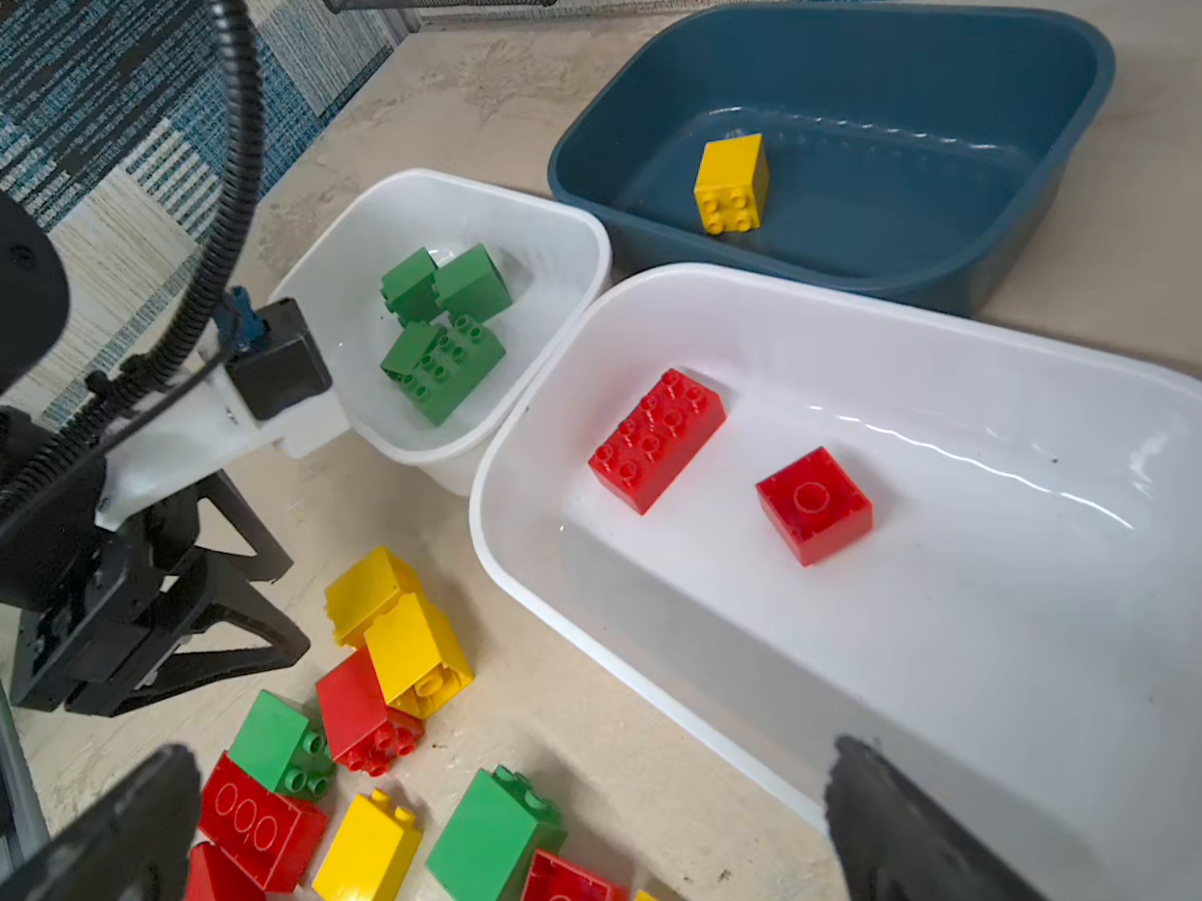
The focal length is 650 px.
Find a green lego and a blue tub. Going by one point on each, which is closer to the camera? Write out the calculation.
Green lego: pixel (502, 823), depth ≈ 24.7 cm
Blue tub: pixel (919, 113), depth ≈ 35.0 cm
Comparison: 24.7 < 35.0
Answer: green lego
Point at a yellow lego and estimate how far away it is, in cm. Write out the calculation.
Pixel: (374, 843)
Edge pixels: (332, 843), (404, 877)
Size in pixels = √((404 - 332)² + (877 - 843)²) = 80 px
Actual size ≈ 3.5 cm
Distance from the camera = focal length · actual size / size in pixels = 650 · 3.5 / 80 = 28.4 cm
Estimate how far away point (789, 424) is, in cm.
31.0
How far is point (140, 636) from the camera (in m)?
0.22
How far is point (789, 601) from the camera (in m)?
0.27
